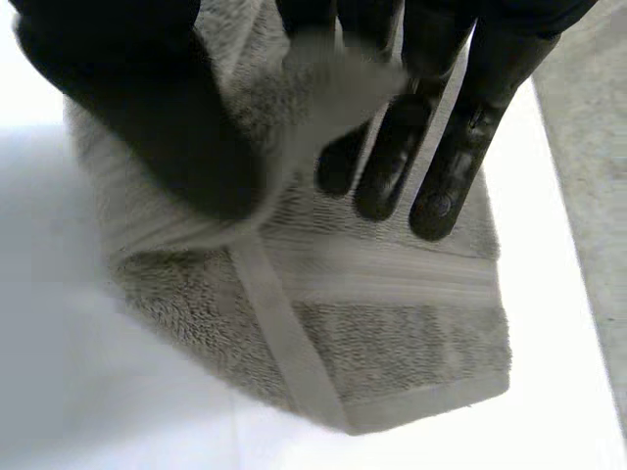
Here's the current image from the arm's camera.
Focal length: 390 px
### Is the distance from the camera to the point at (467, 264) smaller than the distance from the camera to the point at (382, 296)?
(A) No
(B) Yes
(A) No

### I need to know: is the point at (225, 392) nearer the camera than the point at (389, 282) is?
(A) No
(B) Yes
(B) Yes

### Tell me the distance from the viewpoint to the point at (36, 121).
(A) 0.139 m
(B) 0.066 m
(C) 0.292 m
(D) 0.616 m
(A) 0.139 m

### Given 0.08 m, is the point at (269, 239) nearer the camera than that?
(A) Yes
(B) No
(B) No

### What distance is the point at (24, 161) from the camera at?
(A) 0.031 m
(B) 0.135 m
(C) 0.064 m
(B) 0.135 m

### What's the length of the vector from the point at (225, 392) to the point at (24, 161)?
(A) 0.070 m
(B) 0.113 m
(B) 0.113 m

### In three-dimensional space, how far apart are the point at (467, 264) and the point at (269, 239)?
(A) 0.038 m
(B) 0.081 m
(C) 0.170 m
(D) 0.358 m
(C) 0.170 m

